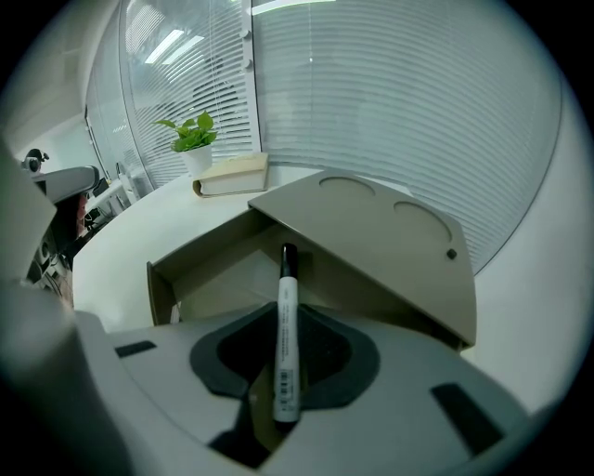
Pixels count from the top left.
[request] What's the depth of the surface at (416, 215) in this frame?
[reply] approximately 13.7 cm
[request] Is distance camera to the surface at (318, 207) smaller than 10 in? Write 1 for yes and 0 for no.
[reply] 1
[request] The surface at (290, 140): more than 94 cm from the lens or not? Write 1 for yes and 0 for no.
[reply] 0
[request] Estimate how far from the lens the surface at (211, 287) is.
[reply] approximately 12.6 cm
